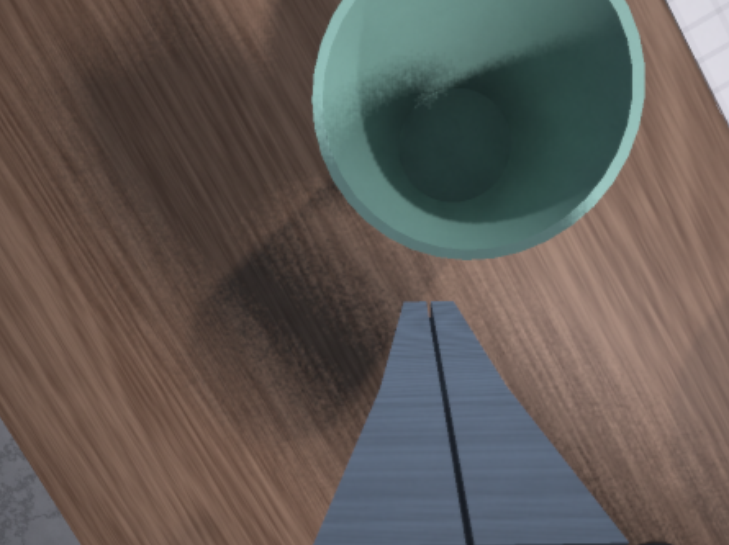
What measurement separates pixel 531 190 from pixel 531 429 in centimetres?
11.9

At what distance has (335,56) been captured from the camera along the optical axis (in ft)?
0.42

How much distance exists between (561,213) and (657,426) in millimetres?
179

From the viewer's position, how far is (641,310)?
0.23m

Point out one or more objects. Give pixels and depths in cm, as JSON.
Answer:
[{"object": "cup", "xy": [479, 97], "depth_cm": 22.0}]

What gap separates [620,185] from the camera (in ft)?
0.72

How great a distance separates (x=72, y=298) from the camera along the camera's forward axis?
0.910 feet

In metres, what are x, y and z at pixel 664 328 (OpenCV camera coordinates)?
(0.156, 0.029, 0.228)

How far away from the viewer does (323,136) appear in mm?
129

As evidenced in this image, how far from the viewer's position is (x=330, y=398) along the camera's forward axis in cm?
26.2

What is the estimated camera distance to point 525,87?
7.17 inches

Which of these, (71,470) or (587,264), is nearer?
(587,264)

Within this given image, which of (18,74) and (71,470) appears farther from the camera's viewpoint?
(71,470)

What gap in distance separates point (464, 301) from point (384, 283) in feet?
0.15

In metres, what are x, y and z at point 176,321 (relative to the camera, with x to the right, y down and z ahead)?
(-0.111, 0.029, 0.269)

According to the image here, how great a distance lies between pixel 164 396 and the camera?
278 millimetres

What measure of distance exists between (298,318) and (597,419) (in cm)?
17.4
